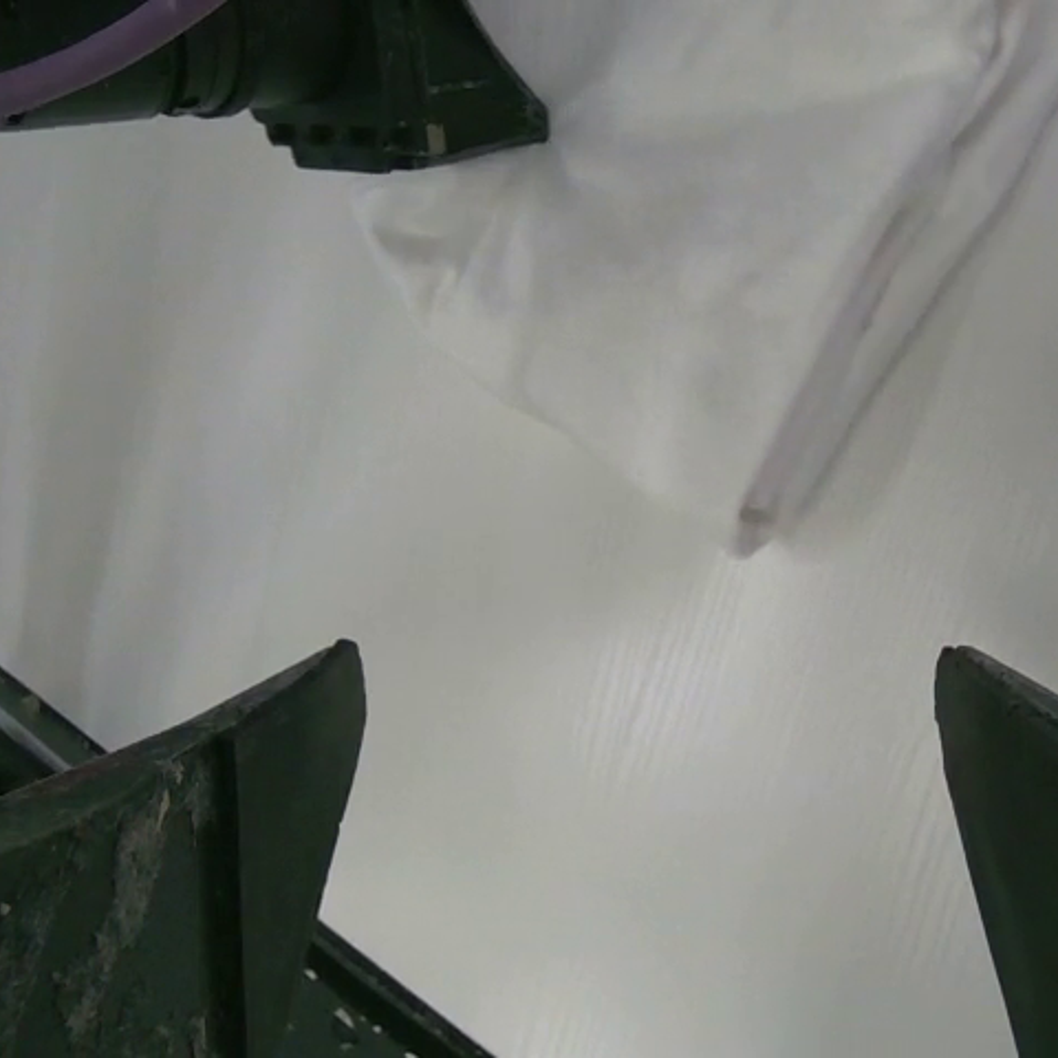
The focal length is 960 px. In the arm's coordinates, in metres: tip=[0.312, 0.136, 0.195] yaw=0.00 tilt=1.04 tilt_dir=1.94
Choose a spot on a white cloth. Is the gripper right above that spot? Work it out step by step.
White cloth: at (675, 270)
Going straight down, the gripper lands at: (944, 635)
Offset right in the image ≈ -0.078 m
Offset up in the image ≈ 0.120 m
Image right, in the arm's axes = (cos(yaw), sin(yaw)) = (cos(0.00), sin(0.00)) = (1.000, 0.000)
Image up, in the arm's axes = (-sin(yaw), cos(yaw)) = (0.000, 1.000)
Move = offset right · image right + offset up · image up = -0.078 · (1.000, 0.000) + 0.120 · (0.000, 1.000) = (-0.078, 0.120) m
Target = tip + move = (0.312, 0.136) + (-0.078, 0.120) = (0.234, 0.256) m
Distance to move = √((-0.078)² + 0.120²) = 0.143 m
Lined up (within 0.02 m)? 0.143 ≥ 0.02, so no
